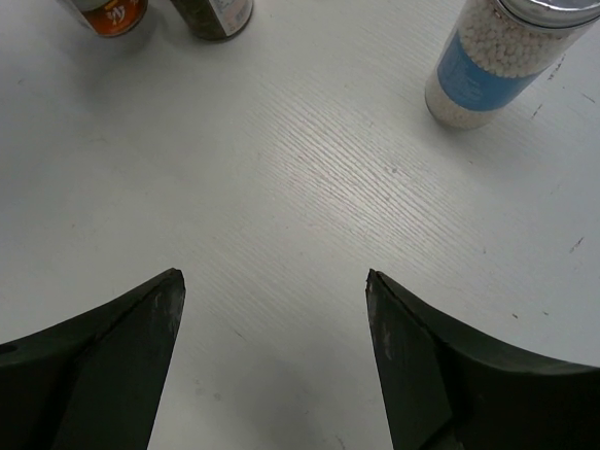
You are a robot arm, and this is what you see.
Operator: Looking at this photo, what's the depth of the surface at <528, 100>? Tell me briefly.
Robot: It's roughly 12.3 in from the lens.
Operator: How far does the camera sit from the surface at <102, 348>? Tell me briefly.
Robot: Roughly 3.3 in from the viewpoint.
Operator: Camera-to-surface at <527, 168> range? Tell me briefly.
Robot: The depth is 12.1 in.
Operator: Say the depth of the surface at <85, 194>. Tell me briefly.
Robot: About 13.6 in from the camera.
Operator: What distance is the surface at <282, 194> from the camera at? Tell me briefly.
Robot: Around 12.8 in.
